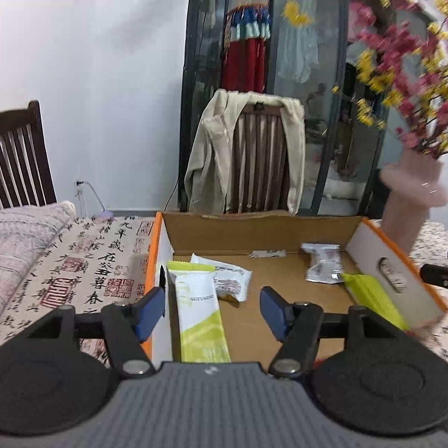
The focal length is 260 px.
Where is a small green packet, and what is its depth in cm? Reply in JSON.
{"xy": [202, 332], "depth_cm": 22.0}
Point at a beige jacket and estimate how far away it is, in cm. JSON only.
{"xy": [208, 171], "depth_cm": 102.0}
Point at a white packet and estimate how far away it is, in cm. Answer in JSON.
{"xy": [324, 270], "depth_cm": 32.2}
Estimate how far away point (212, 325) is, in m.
0.226
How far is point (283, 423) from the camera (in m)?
0.040
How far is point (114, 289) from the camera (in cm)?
28.4
